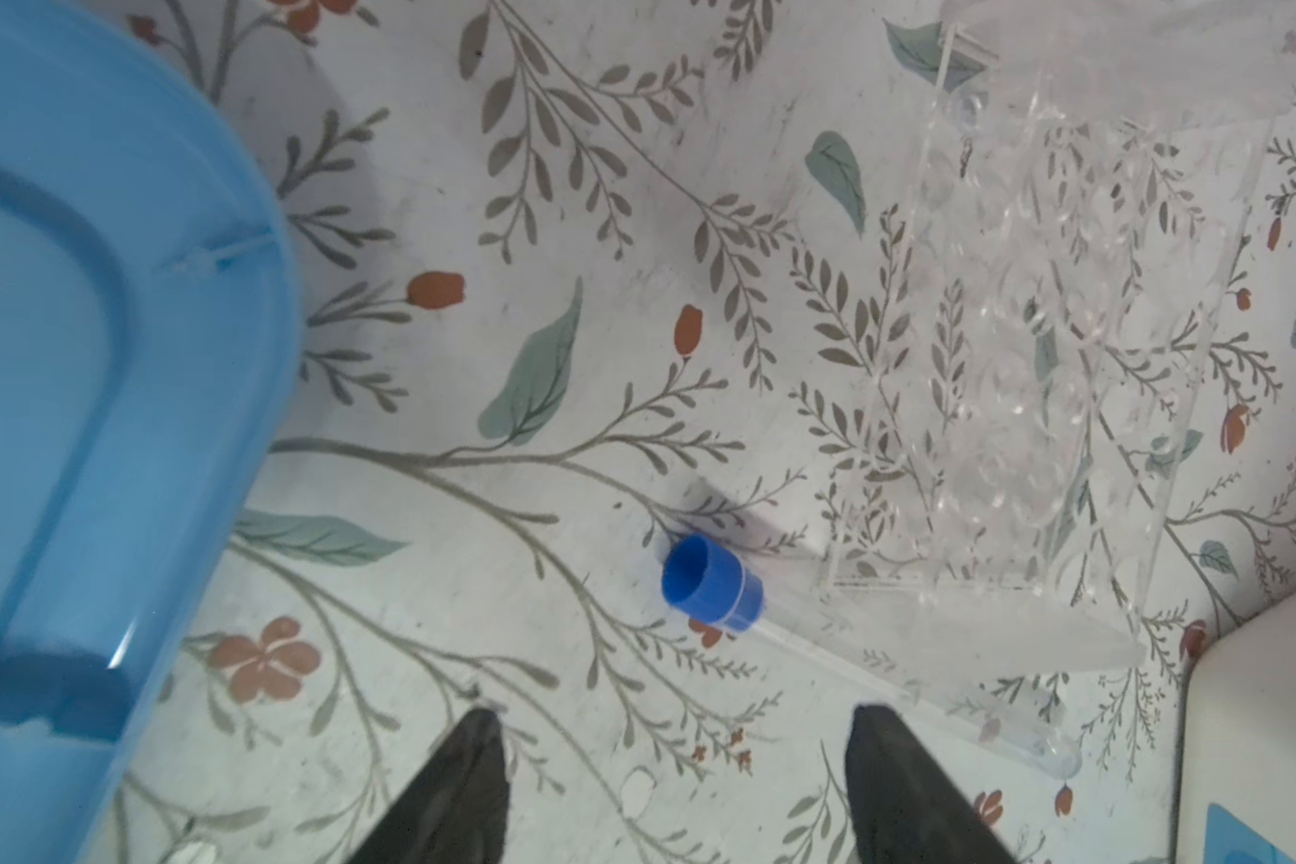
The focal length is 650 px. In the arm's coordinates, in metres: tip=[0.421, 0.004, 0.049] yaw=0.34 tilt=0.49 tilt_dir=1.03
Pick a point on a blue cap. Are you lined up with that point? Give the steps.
Blue cap: at (706, 584)
Going straight down, the gripper lands at: (593, 592)
Gap right in the image ≈ 0.021 m
Gap up in the image ≈ 0.003 m
Image right, in the arm's axes = (cos(yaw), sin(yaw)) = (cos(0.34), sin(0.34)) = (0.943, 0.333)
Image up, in the arm's axes = (-sin(yaw), cos(yaw)) = (-0.333, 0.943)
Move = gap right × image right + gap up × image up = 0.021 × (0.943, 0.333) + 0.003 × (-0.333, 0.943) = (0.019, 0.010) m
Target = tip + move = (0.421, 0.004) + (0.019, 0.010) = (0.440, 0.014) m
Length of the move = √(0.019² + 0.010²) = 0.021 m
Lined up (within 0.02 m)? 0.021 ≥ 0.02, so no
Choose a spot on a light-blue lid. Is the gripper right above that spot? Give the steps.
Light-blue lid: at (14, 301)
Going straight down, the gripper lands at: (593, 592)
Gap right in the image ≈ -0.083 m
Gap up in the image ≈ 0.060 m
Image right, in the arm's axes = (cos(yaw), sin(yaw)) = (cos(0.34), sin(0.34)) = (0.943, 0.333)
Image up, in the arm's axes = (-sin(yaw), cos(yaw)) = (-0.333, 0.943)
Move = gap right × image right + gap up × image up = -0.083 × (0.943, 0.333) + 0.060 × (-0.333, 0.943) = (-0.098, 0.029) m
Target = tip + move = (0.421, 0.004) + (-0.098, 0.029) = (0.323, 0.033) m
Length of the move = √((-0.098)² + 0.029²) = 0.102 m
Lined up (within 0.02 m)? 0.102 ≥ 0.02, so no
